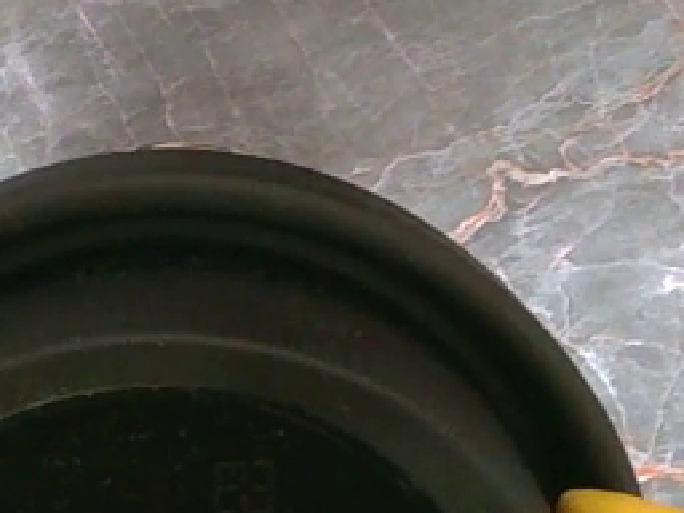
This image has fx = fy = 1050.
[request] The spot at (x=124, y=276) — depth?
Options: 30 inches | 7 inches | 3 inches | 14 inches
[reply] 3 inches
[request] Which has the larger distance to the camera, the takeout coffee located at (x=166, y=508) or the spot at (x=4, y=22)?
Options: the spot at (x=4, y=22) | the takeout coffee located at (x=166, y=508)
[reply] the spot at (x=4, y=22)
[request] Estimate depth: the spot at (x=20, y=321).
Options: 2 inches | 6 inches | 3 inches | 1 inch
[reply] 3 inches
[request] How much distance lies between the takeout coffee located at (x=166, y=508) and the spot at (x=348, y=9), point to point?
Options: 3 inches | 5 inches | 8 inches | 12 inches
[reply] 5 inches
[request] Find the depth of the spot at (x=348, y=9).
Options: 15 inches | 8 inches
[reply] 8 inches
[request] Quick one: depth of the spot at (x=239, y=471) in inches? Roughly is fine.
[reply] 3 inches
